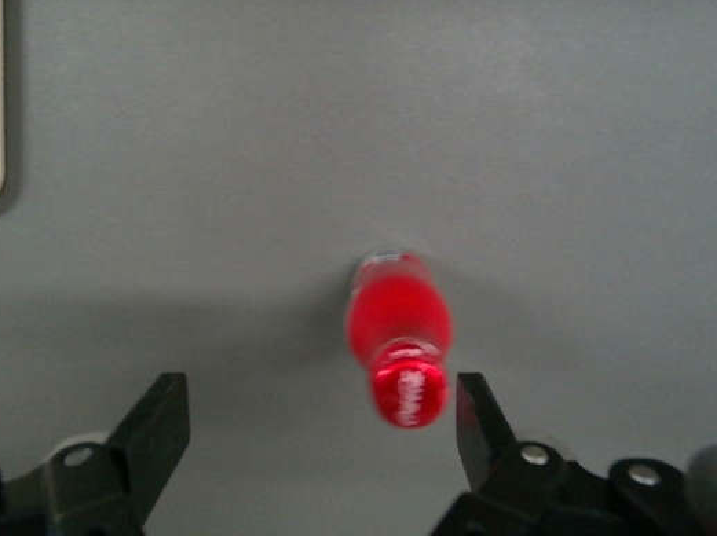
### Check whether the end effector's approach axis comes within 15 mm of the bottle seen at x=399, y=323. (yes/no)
No

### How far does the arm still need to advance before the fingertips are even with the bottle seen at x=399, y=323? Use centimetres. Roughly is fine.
7

